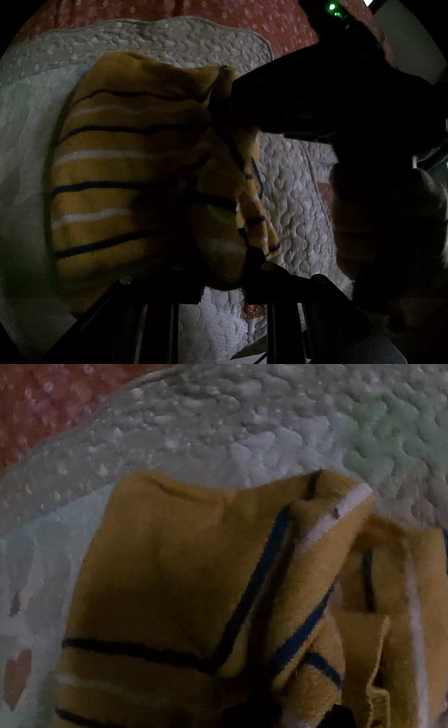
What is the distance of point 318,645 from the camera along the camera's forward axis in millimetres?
96

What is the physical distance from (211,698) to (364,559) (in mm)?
87

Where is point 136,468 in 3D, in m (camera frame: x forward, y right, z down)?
(0.318, -0.092, -0.082)

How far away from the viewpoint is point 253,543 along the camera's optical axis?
0.12 meters

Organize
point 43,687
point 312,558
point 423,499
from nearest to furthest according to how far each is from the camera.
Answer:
1. point 312,558
2. point 423,499
3. point 43,687

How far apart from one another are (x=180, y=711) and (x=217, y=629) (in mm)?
39

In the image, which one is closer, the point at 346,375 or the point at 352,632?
the point at 352,632

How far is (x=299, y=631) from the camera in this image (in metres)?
0.10

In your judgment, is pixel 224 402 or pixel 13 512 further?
pixel 13 512

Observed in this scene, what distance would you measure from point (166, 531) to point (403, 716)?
14.3 cm

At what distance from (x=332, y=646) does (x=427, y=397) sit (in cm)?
18.2

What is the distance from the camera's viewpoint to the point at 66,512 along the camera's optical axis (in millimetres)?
378

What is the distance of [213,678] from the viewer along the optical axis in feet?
0.39

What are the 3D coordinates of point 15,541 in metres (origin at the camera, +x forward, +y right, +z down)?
(0.462, -0.357, -0.022)

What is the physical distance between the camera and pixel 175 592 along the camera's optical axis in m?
0.14

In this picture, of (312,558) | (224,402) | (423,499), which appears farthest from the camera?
(224,402)

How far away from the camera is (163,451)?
30.1 centimetres

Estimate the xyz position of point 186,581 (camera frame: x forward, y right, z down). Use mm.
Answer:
(138, -16, 15)

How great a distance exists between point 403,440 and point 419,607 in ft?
0.41

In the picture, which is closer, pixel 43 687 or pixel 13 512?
pixel 43 687

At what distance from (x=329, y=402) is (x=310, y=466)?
5.3 cm

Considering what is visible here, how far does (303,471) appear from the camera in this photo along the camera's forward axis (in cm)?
22.6

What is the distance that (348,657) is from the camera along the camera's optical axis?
10.8 cm
